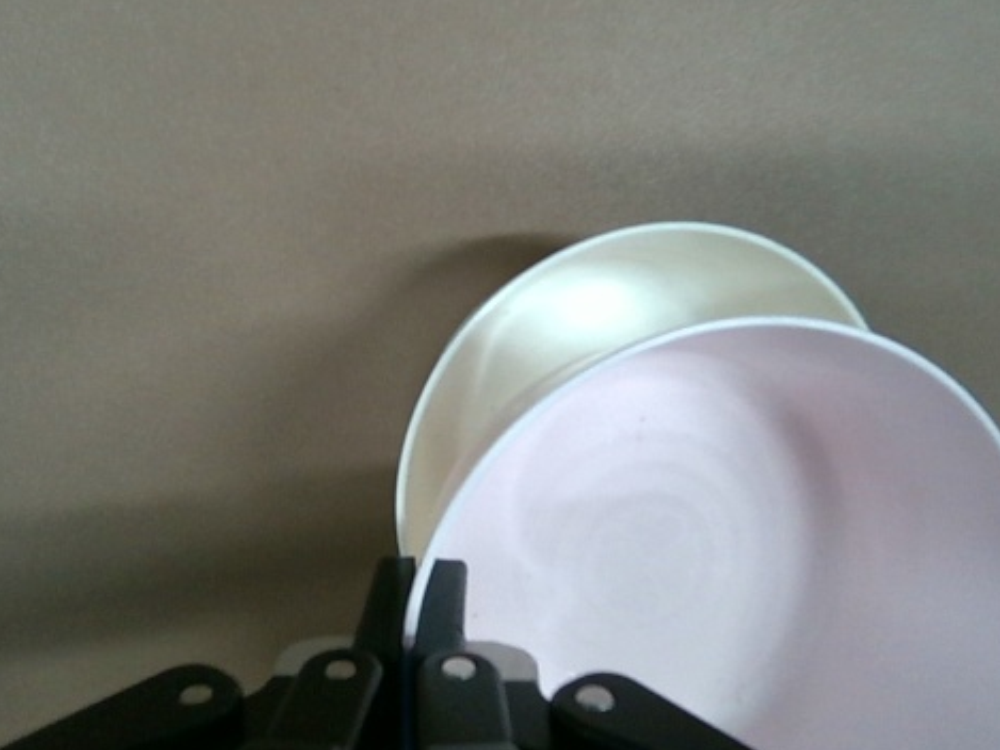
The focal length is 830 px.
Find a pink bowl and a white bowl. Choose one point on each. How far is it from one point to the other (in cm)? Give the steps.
Pink bowl: at (743, 555), depth ≈ 20.6 cm
White bowl: at (519, 363), depth ≈ 20.0 cm
Offset across the image ≈ 7.4 cm
Depth offset = 20.6 - 20.0 = 0.6 cm
Distance = sqrt(offset across the image^2 + depth offset^2) = sqrt(7.4^2 + 0.6^2) = 7.4 cm
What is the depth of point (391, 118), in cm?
19.7
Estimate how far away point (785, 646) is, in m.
0.20
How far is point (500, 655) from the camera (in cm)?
13.4
